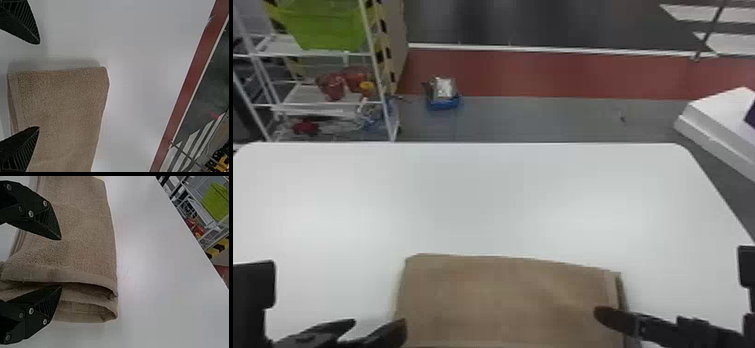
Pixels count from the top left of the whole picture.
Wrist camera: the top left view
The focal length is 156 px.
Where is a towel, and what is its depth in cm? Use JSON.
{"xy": [61, 106], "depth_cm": 26.3}
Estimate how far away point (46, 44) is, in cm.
22.5
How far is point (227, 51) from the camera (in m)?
2.952
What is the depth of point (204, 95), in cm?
329.4
